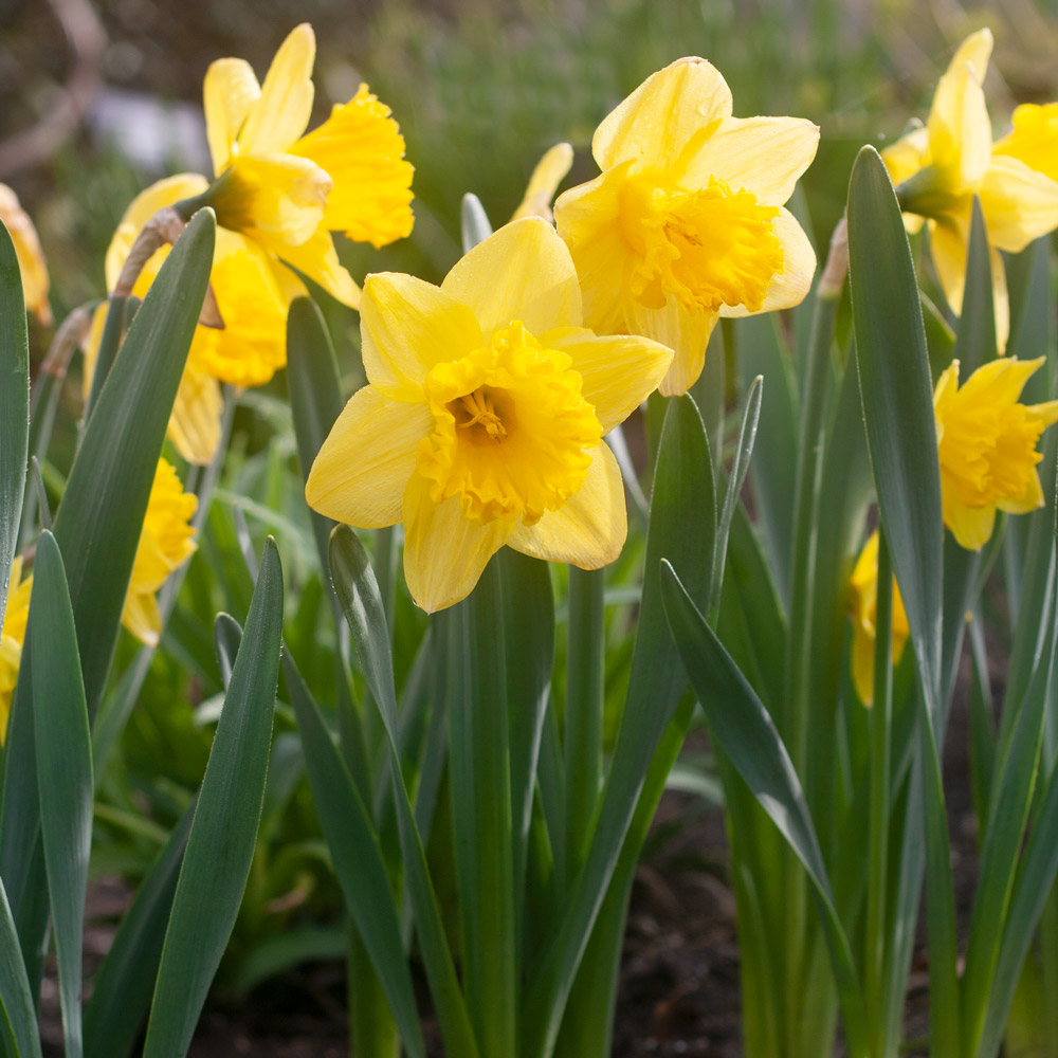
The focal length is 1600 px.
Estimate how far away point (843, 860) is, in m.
0.475
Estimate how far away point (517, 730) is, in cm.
42.7
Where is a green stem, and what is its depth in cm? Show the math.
Location: (583, 710)
Opposite edges: (575, 873), (589, 570)
Apparent span = √((589 − 575)² + (873 − 570)²) = 303 px
Physical span ≈ 8.4 cm
Depth = focal length × physical span ÷ apparent span = 1600 × 8.4 ÷ 303 = 44.4 cm
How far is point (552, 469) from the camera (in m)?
0.360
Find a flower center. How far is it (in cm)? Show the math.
Location: (507, 430)
Opposite edges: (490, 521), (524, 326)
Apparent span = √((524 − 490)² + (521 − 326)²) = 198 px
Physical span ≈ 4.4 cm
Depth = focal length × physical span ÷ apparent span = 1600 × 4.4 ÷ 198 = 35.6 cm
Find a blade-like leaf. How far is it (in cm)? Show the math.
Location: (760, 773)
Opposite edges: (667, 562), (861, 1053)
Apparent span = √((861 − 667)² + (1053 − 562)²) = 528 px
Physical span ≈ 13.9 cm
Depth = focal length × physical span ÷ apparent span = 1600 × 13.9 ÷ 528 = 42.1 cm
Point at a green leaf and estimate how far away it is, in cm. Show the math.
Location: (127, 451)
Opposite edges: (89, 713), (203, 210)
Apparent span = √((203 − 89)² + (713 − 210)²) = 516 px
Physical span ≈ 12.7 cm
Depth = focal length × physical span ÷ apparent span = 1600 × 12.7 ÷ 516 = 39.4 cm
